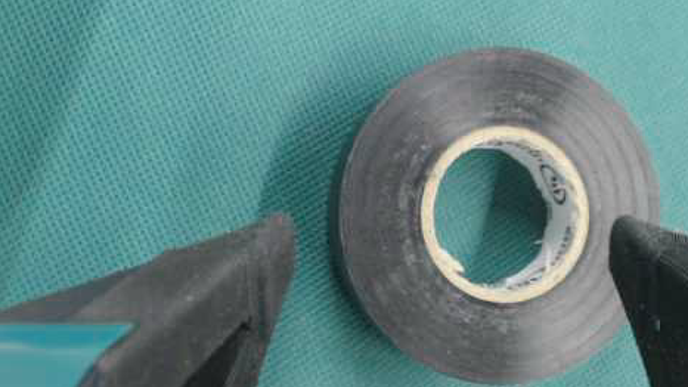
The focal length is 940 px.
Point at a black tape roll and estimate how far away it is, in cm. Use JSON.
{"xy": [524, 104], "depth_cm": 20.1}
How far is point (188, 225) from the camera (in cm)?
19.8
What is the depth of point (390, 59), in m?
0.211
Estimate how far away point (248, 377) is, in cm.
14.3
